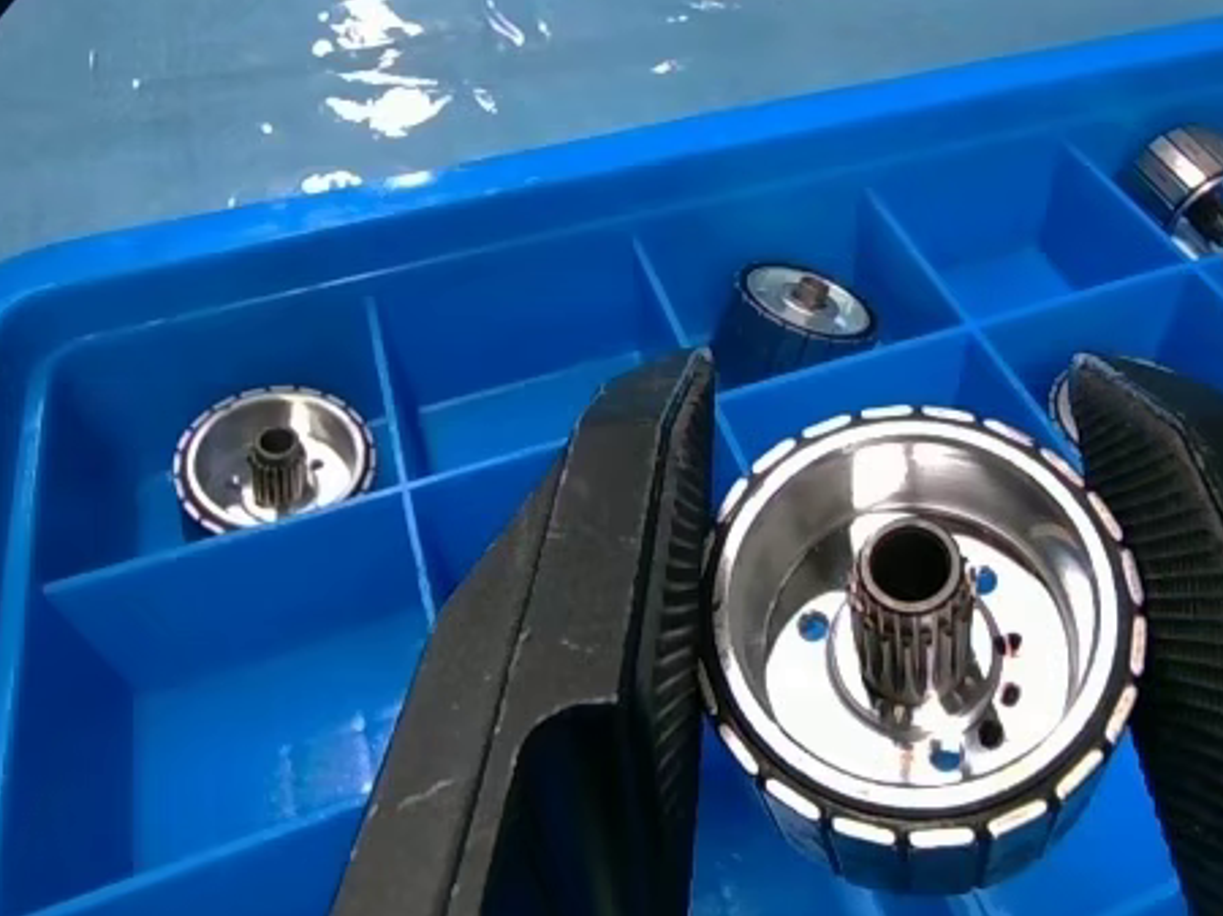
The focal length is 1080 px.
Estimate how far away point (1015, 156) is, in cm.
25.5
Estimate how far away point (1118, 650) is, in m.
0.08
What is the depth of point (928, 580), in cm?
8.2
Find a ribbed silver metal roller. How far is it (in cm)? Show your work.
Position in the image: (928, 648)
Endpoints: (916, 889), (931, 408)
Apparent size = √((931 - 916)² + (889 - 408)²) = 481 px
Actual size ≈ 3.6 cm
Depth = focal length × actual size / apparent size = 1080 × 3.6 / 481 = 8.1 cm
